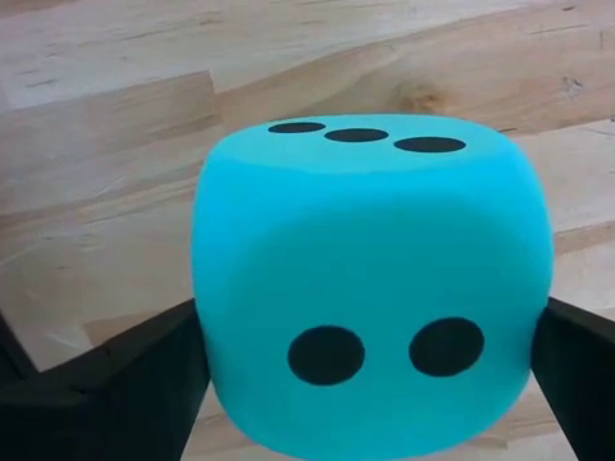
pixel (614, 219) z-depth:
15.9 centimeters
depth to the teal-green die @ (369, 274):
7.9 centimeters
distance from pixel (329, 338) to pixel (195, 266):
3.1 centimeters
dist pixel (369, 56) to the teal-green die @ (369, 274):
8.7 centimeters
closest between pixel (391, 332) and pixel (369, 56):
pixel (391, 332)
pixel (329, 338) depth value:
8.4 centimeters
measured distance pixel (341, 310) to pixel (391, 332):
1.2 centimeters
